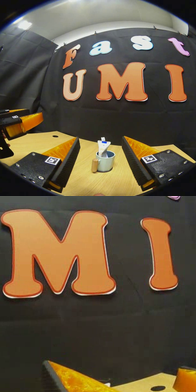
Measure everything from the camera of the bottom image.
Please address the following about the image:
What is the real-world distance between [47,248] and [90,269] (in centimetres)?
17.7

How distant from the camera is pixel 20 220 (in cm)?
67.5

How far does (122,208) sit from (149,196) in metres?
0.26

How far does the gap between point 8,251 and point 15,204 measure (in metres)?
0.23

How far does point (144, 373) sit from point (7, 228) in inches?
33.72

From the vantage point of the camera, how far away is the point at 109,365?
0.76 metres

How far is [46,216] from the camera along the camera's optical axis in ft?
2.38

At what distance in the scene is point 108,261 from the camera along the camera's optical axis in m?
0.79

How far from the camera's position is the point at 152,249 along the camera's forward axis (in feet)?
2.92

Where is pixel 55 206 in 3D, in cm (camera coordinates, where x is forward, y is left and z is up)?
(75.0, 14.0, 39.1)

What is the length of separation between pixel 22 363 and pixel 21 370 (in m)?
0.03

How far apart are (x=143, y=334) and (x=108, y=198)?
2.144 feet

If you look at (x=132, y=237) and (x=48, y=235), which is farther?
(x=132, y=237)

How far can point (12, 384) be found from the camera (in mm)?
608

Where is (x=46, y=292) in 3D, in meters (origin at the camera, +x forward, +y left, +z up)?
(0.686, 0.175, 0.006)

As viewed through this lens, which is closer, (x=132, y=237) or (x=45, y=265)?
(x=45, y=265)

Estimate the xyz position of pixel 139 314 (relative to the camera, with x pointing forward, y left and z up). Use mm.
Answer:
(826, -172, -91)

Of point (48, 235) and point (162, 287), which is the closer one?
point (48, 235)

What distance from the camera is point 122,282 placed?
808 millimetres

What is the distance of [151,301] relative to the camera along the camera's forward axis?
0.86m

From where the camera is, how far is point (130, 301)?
81.5 centimetres
